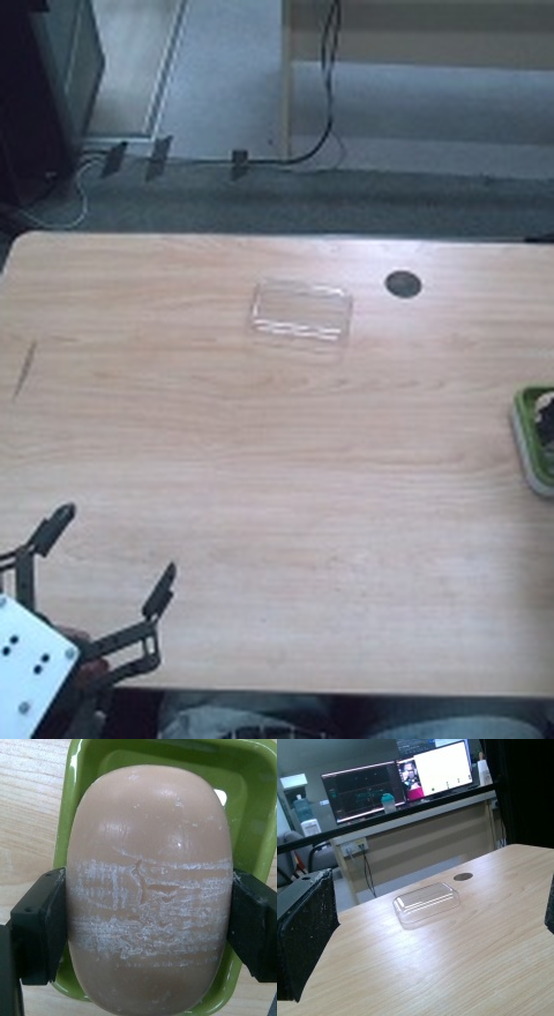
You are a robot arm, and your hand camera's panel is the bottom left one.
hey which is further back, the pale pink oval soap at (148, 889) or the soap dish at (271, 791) the soap dish
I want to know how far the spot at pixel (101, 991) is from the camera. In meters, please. about 0.079 meters
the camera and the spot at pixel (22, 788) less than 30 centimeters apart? yes
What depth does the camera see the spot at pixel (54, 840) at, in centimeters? about 14.1 centimeters
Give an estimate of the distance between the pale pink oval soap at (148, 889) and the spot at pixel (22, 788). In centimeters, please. about 10.7 centimeters
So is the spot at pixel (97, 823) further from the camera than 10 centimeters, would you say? no
